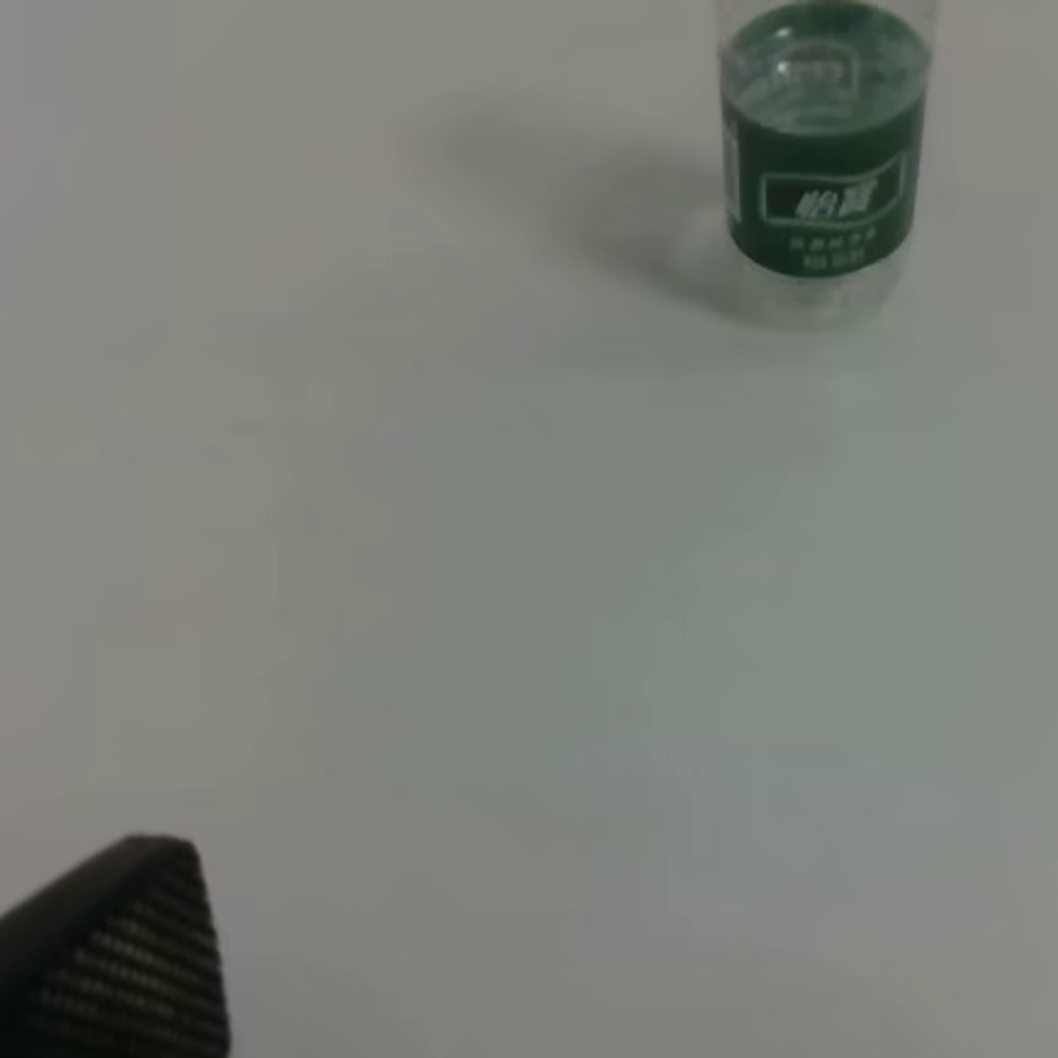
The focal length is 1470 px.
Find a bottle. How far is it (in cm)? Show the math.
Pixel: (823, 74)
Opposite edges: (726, 164), (918, 164)
Apparent size = 918 - 726 = 192 px
Physical size ≈ 5.6 cm
Distance = focal length × physical size / apparent size = 1470 × 5.6 / 192 = 42.9 cm
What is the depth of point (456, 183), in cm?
51.6
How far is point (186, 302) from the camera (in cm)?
47.9
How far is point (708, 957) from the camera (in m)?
0.341
